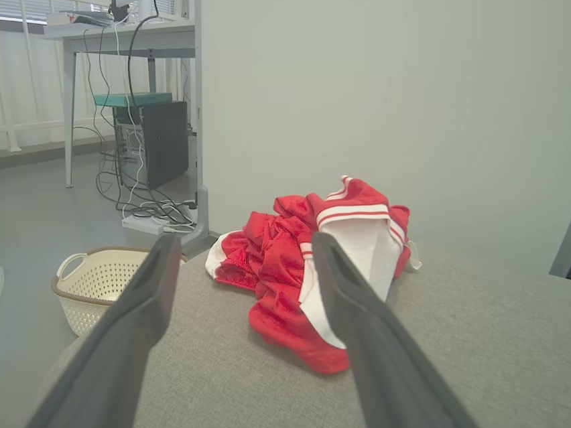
deeper object, the garment at pixel (285, 272) vs the spot at pixel (208, 421): garment at pixel (285, 272)
the spot at pixel (340, 214) z distance from camera (cm): 28.4
estimated 3D distance, the spot at pixel (1, 397) to the garment at pixel (285, 272) (cm): 63.9
